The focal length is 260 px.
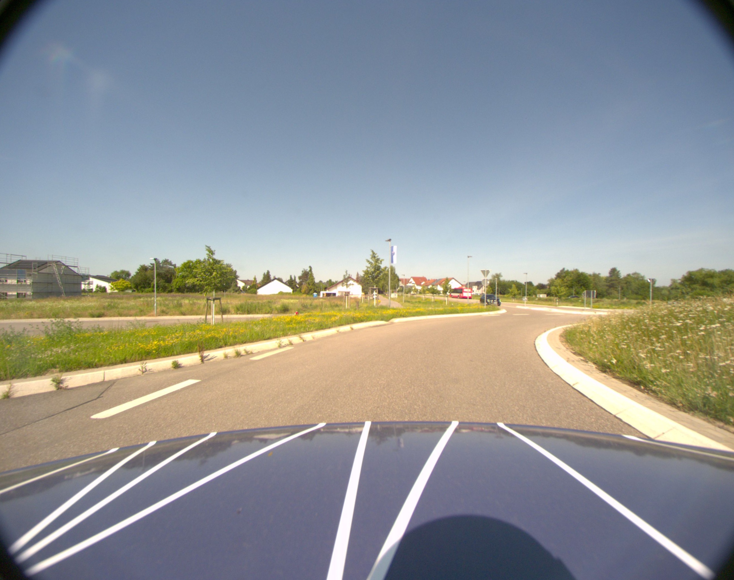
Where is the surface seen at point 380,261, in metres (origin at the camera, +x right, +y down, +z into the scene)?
(0.88, -2.41, 19.60)

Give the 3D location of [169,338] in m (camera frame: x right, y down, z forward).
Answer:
(-5.11, 1.18, 6.63)

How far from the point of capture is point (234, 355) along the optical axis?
6.35m

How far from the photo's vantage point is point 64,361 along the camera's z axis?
206 inches

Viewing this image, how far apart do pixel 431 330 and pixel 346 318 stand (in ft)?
13.0

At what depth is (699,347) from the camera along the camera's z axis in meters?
4.13

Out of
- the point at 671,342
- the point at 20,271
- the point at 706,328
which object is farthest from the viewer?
the point at 20,271

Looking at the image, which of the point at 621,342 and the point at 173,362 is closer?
the point at 173,362

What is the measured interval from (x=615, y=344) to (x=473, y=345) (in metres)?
3.26

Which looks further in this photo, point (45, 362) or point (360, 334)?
point (360, 334)

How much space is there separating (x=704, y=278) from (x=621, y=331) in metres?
110

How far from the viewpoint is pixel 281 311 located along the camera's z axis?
24652 millimetres

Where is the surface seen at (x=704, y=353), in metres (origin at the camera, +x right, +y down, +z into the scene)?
(5.29, 0.96, 4.06)

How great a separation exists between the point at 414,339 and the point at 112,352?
8291 millimetres

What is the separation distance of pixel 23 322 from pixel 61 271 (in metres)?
59.1

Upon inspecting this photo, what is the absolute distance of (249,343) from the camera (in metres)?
7.44

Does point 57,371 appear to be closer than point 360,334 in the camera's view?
Yes

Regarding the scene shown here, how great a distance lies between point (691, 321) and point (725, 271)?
4372 inches

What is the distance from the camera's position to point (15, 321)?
1961cm

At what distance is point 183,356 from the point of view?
6.07 metres

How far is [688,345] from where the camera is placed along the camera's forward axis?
13.5 ft

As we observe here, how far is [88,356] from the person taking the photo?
18.6 feet

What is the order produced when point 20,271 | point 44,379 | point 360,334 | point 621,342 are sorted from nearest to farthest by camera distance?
point 44,379 < point 621,342 < point 360,334 < point 20,271
